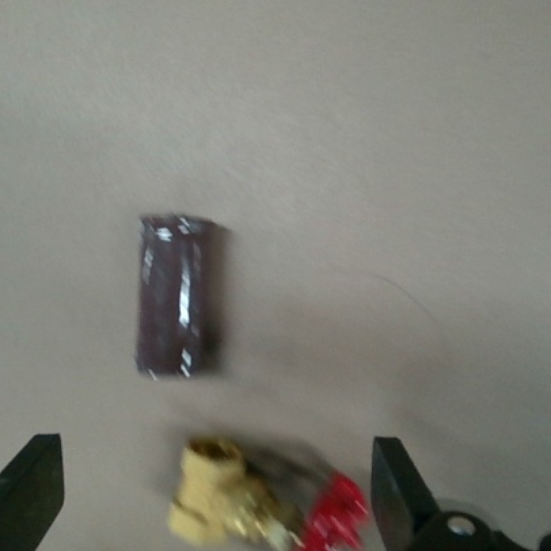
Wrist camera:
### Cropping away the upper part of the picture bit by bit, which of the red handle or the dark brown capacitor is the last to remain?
the red handle

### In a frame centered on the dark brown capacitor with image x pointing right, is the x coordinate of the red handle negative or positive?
positive

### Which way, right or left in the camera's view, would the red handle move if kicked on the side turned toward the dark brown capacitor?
right

